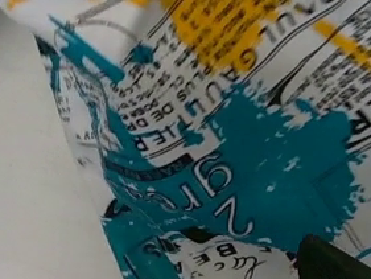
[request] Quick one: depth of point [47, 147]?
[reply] 0.270 m
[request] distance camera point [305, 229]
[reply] 0.214 m
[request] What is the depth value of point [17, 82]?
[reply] 0.262 m
